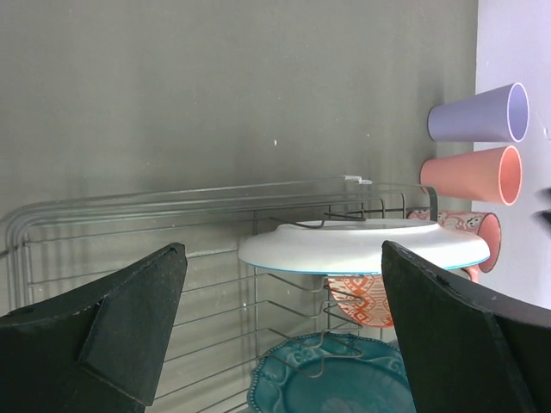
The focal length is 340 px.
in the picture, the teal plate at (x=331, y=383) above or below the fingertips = below
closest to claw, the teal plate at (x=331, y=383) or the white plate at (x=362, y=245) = white plate
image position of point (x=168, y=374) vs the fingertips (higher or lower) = lower
